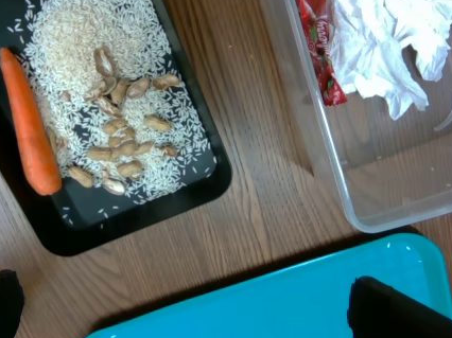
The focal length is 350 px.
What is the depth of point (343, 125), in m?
0.335
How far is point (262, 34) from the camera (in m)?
0.312
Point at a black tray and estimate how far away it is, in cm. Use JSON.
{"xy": [73, 229], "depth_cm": 35.1}
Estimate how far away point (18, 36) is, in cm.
30.0
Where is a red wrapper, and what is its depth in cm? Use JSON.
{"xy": [314, 30], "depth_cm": 27.1}
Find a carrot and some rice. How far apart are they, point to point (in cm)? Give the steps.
Carrot: pixel (38, 160), depth ~ 30.8 cm
Rice: pixel (97, 13), depth ~ 29.7 cm
Gap across the image ~ 13.9 cm
Depth gap = 30.8 - 29.7 = 1.1 cm
Distance = sqrt(gap across the image**2 + depth gap**2) = sqrt(13.9**2 + 1.1**2) = 13.9 cm
